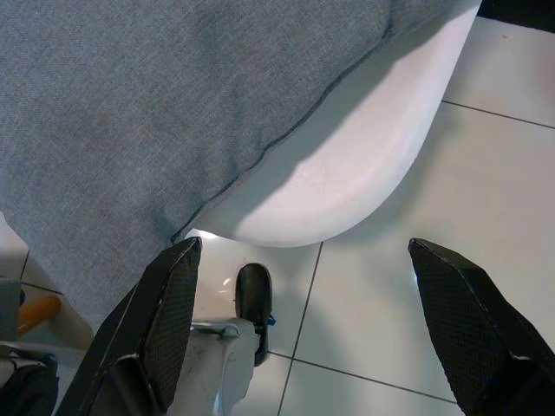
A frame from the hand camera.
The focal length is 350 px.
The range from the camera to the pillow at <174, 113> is 7.5 inches.
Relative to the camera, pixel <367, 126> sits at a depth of 11.3 inches.
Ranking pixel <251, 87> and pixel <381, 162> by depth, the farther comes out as pixel <381, 162>.
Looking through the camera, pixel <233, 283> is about 26.8 inches away.
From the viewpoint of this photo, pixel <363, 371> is 25.8 inches away.
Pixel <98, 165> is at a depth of 7.4 inches.
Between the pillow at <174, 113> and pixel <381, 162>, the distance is 6.6 inches.
